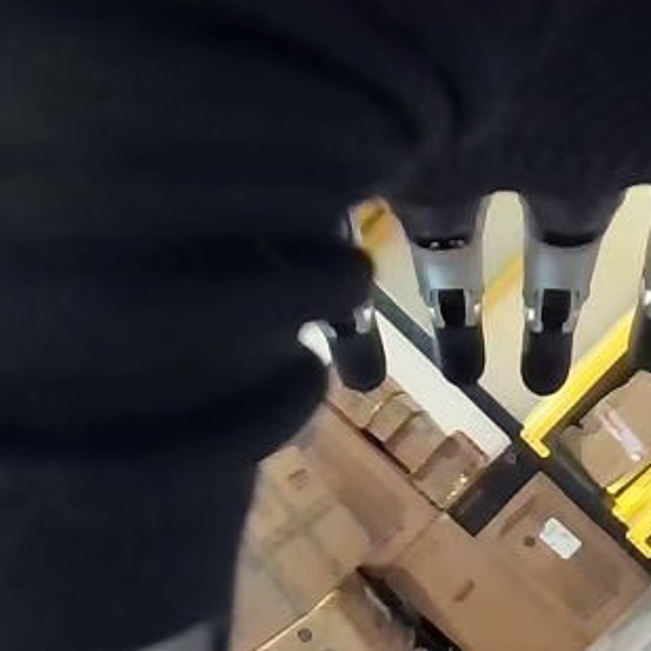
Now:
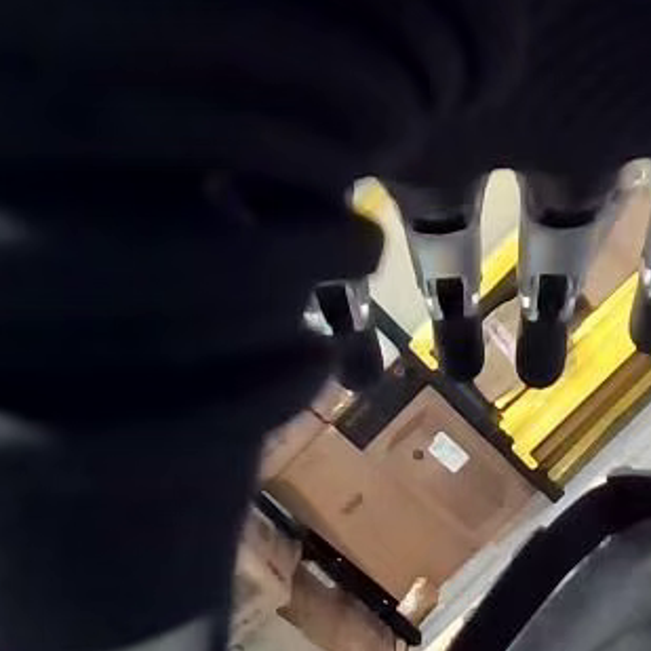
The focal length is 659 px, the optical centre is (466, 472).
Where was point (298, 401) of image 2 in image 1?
on the gripper
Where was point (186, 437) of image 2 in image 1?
on the gripper
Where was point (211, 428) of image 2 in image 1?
on the gripper
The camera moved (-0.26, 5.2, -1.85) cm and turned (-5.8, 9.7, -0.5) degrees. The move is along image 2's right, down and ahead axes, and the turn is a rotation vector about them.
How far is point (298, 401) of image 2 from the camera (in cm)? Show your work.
Match in image 1: it moves with the camera, so can't triangulate
Depth by eye ≈ 8.2 cm
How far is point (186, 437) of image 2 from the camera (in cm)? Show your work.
Match in image 1: it moves with the camera, so can't triangulate
Depth by eye ≈ 7.6 cm
